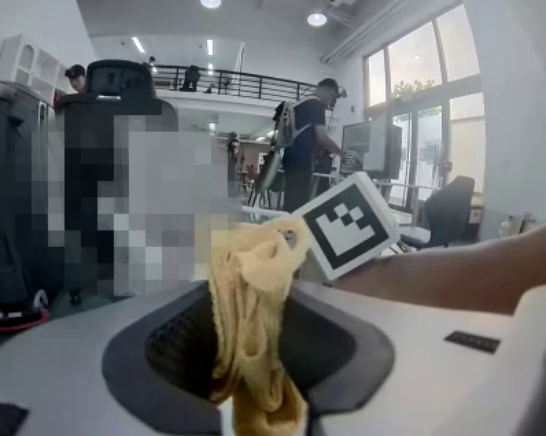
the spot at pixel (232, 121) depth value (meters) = 5.41
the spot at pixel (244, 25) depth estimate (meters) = 4.27
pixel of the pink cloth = not in the image
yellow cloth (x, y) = (255, 339)
